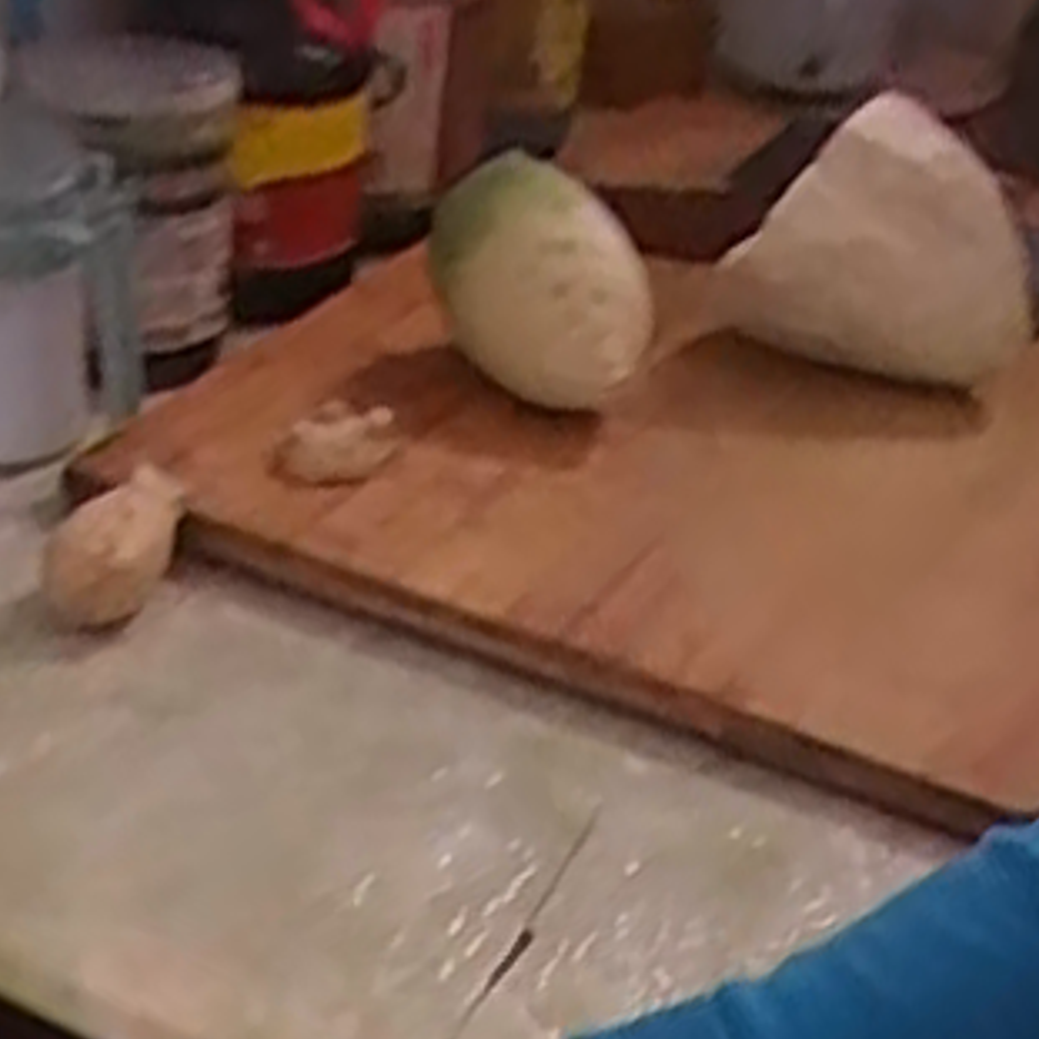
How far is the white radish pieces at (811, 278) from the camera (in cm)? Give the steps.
Edges: (430, 271), (1023, 237)
True span ≈ 24.2 cm
Span in pixels = √((1023 − 430)² + (271 − 237)²) = 594 px
Focal length ≈ 1910 px
Distance from the camera = focal length × true span ÷ span in pixels = 1910 × 24.2 ÷ 594 = 77.8 cm
